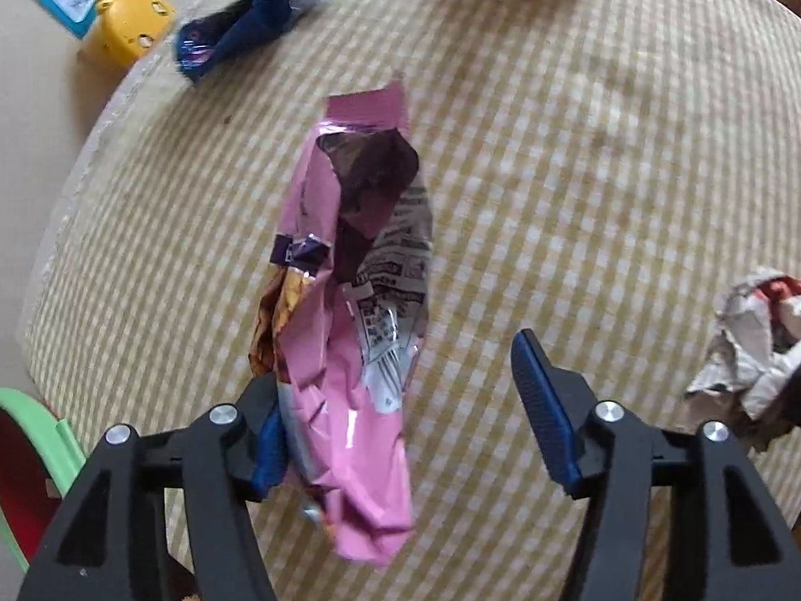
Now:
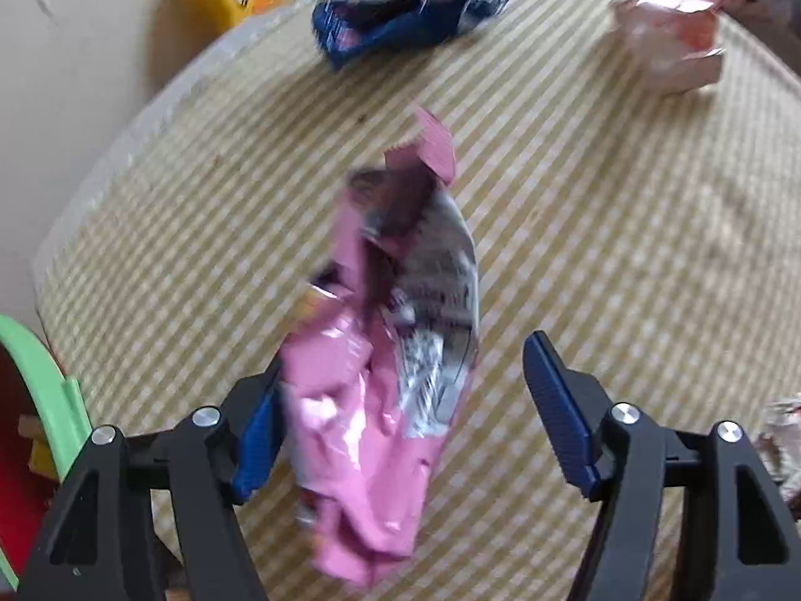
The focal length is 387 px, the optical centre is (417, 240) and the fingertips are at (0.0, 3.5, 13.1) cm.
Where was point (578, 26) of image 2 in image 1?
out of view
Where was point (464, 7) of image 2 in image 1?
out of view
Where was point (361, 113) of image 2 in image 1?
[226, 115]
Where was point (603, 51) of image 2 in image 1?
out of view
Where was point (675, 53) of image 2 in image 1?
out of view
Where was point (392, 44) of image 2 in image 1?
[238, 46]
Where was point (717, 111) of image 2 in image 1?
[585, 1]
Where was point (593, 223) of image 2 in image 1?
[448, 146]
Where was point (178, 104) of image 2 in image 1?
[92, 158]
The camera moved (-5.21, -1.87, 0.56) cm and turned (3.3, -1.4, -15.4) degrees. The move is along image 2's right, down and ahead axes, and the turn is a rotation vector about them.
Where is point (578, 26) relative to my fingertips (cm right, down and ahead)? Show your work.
In image 1: out of view, so can't triangulate
Depth by eye: about 20.6 cm
Right of the camera: about 10.4 cm
Down from the camera: about -13.8 cm
From the fingertips = (right, down, depth) - fingertips = (10.4, -13.8, 20.6) - (0.0, 3.5, 13.1) = (10.4, -17.3, 7.5) cm
Between the fingers? no
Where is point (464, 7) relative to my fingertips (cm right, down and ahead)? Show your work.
In image 1: out of view, so can't triangulate
Depth by eye: about 18.1 cm
Right of the camera: about 2.5 cm
Down from the camera: about -12.6 cm
From the fingertips = (right, down, depth) - fingertips = (2.5, -12.6, 18.1) - (0.0, 3.5, 13.1) = (2.5, -16.1, 5.0) cm
Between the fingers? no
